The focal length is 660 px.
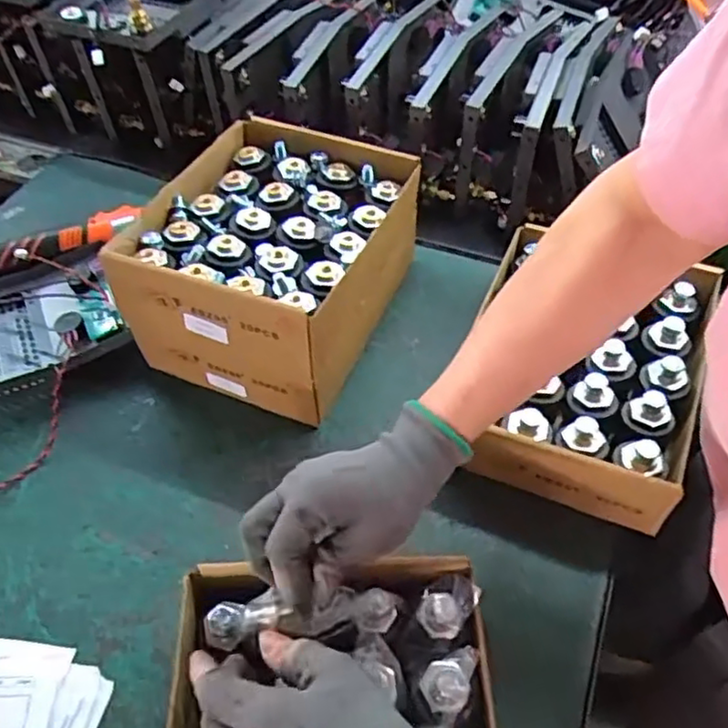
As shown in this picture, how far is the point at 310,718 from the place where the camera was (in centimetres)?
32.6

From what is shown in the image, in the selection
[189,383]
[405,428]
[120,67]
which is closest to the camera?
[405,428]

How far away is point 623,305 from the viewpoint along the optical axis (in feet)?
1.299

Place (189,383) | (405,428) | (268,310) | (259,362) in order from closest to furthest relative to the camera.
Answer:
(405,428), (268,310), (259,362), (189,383)

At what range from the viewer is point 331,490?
0.378 meters

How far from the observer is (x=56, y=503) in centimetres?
56.9

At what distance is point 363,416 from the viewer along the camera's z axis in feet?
2.049

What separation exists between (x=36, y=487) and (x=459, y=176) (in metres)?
0.544

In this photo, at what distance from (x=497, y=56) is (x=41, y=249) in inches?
20.75

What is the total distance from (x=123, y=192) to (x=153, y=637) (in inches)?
22.46

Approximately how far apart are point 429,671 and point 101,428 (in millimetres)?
368

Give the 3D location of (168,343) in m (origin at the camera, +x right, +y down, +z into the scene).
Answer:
(-0.176, -0.018, 0.594)

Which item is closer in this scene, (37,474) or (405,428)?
(405,428)

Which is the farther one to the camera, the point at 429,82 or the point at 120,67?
the point at 120,67

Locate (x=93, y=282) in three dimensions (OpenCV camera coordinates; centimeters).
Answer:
(-28.0, -8.4, 68.4)

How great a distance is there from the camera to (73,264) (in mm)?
693

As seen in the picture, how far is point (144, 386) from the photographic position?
63.3 centimetres

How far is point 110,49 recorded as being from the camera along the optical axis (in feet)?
2.424

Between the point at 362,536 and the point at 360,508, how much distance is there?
0.053 feet

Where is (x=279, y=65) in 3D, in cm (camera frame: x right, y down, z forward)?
(-9.9, -34.9, 77.3)

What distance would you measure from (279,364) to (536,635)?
0.287m

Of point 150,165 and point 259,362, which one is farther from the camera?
point 150,165

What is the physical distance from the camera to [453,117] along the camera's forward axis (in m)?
0.785
